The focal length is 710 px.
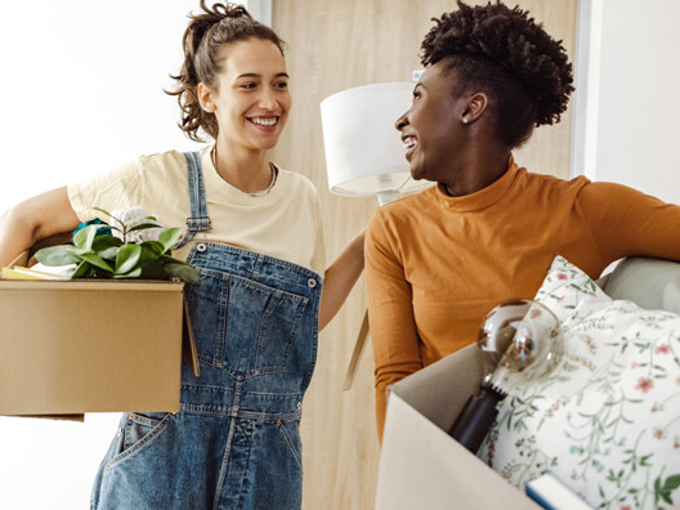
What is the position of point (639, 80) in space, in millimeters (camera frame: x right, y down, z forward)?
(768, -448, 1854)

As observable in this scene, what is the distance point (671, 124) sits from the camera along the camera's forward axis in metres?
1.82

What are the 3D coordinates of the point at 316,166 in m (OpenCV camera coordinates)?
(-0.07, -0.27, 2.21)

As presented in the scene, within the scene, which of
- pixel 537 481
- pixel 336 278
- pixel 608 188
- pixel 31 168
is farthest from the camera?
pixel 31 168

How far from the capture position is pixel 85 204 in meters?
1.20

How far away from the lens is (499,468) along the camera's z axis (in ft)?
2.21

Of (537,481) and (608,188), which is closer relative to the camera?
(537,481)

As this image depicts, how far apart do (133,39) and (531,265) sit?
4.88 feet

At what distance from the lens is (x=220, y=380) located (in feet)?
3.91

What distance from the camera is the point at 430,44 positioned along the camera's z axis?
1079 millimetres

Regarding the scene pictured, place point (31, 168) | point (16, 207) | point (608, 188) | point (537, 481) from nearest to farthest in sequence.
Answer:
1. point (537, 481)
2. point (608, 188)
3. point (16, 207)
4. point (31, 168)

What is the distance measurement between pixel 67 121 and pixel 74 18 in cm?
29

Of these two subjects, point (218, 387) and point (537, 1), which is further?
point (537, 1)

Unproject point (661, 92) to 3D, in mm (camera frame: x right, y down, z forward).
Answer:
(814, -413, 1833)

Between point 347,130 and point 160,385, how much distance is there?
619 mm

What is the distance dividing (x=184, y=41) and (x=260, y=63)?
0.21 meters

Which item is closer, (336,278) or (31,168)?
(336,278)

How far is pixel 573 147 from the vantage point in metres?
2.06

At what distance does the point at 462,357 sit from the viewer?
2.33 ft

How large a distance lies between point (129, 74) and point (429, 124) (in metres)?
1.25

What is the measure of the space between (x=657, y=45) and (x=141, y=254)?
150cm

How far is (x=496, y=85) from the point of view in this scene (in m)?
1.03

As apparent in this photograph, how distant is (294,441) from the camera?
1280mm
